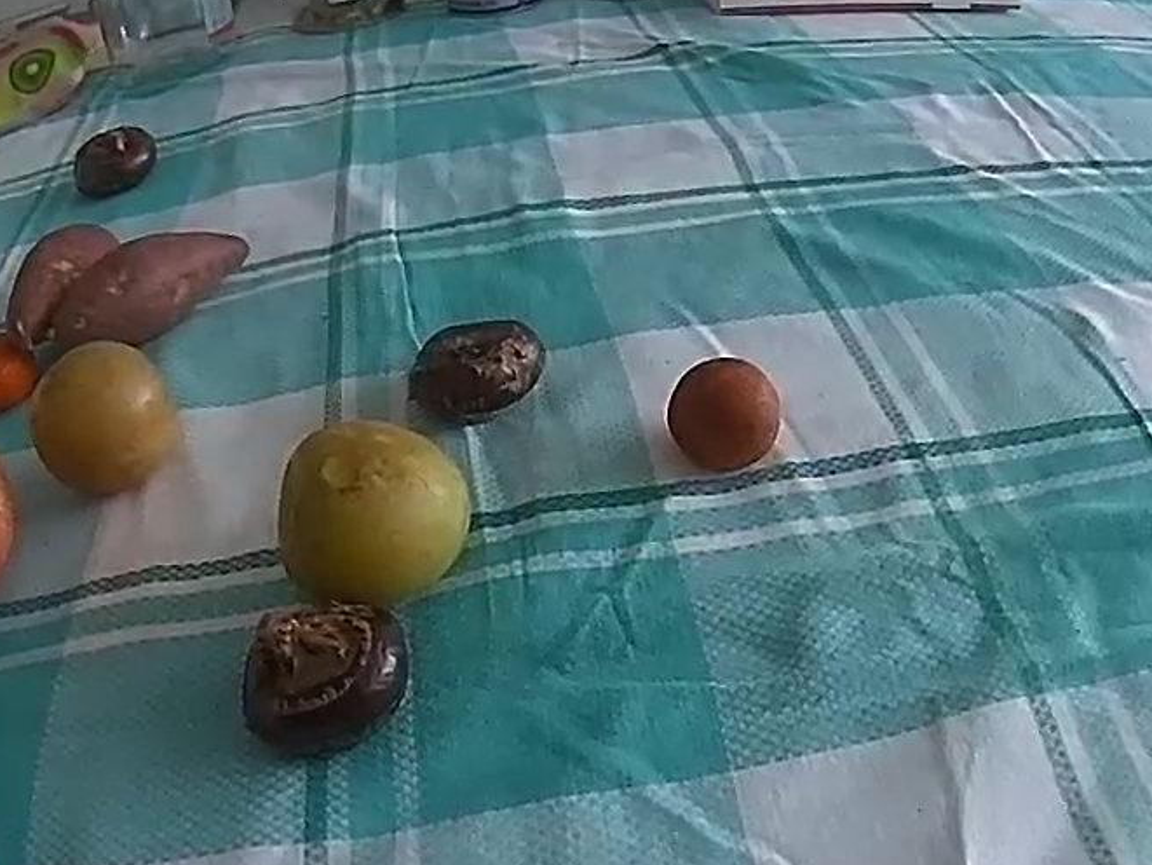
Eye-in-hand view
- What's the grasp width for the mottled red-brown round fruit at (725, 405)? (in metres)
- About 0.032 m
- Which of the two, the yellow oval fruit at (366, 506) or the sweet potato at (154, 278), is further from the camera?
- The sweet potato
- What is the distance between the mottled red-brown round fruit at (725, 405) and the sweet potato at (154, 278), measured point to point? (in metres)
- About 0.226 m
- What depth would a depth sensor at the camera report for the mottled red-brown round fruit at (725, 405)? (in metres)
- About 0.303 m
